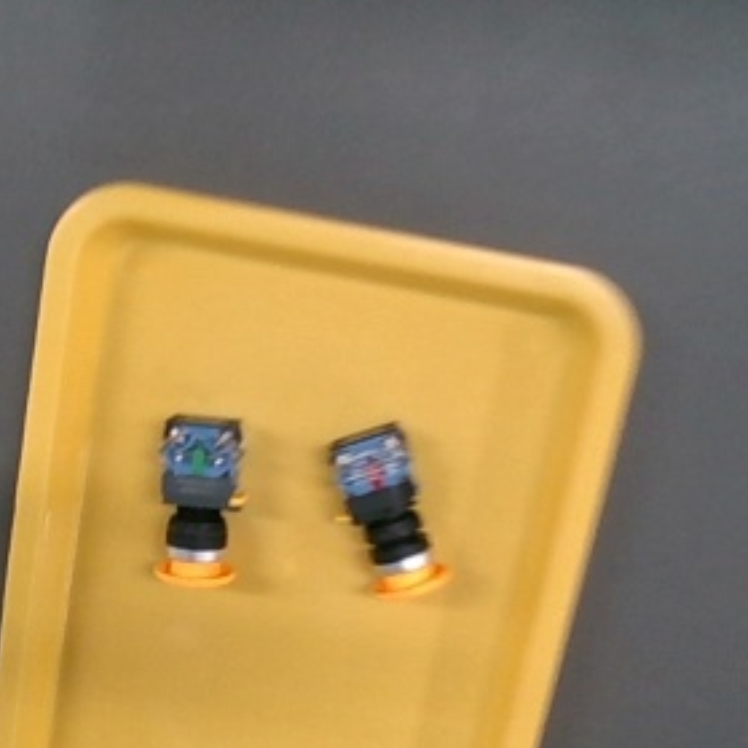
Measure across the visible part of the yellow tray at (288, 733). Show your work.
Physical size: about 26.8 cm
Opposite edges: (16, 504), (571, 612)
Apparent size = sqrt((571 - 16)^2 + (612 - 504)^2) = 565 px
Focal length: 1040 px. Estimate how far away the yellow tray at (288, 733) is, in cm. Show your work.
Depth = focal length * physical size / apparent size = 1040 * 26.8 / 565 = 49.3 cm
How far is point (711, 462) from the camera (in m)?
0.491
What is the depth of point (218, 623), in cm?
53.0
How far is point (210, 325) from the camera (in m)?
0.496
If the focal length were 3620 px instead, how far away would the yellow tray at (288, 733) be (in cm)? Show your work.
Depth = focal length * physical size / apparent size = 3620 * 26.8 / 565 = 171.7 cm
